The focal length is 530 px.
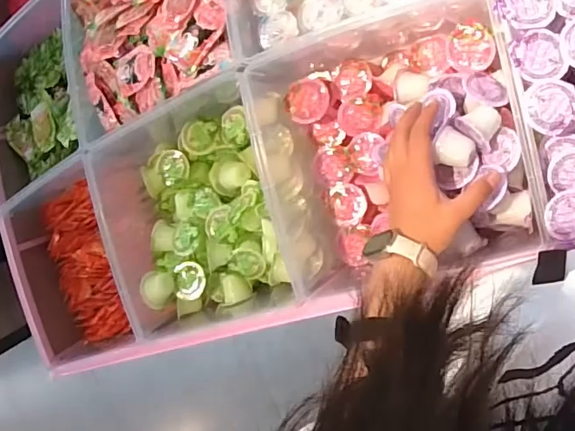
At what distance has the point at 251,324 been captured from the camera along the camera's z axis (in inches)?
25.03

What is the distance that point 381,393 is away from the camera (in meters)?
0.204

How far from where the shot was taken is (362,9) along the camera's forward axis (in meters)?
0.495

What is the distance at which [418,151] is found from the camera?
0.455 m

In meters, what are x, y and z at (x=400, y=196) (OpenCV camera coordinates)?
(0.100, -0.017, 0.467)

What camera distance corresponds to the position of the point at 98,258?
2.571ft

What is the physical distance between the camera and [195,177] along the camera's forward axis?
683mm

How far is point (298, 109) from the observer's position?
0.572 meters

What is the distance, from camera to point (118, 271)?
653 millimetres

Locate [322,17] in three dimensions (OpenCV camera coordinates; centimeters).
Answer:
(2.0, -19.7, 51.5)

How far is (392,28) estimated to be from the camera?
565mm

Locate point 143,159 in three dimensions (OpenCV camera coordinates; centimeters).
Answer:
(-20.5, -8.0, 72.0)

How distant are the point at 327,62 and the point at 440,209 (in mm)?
243
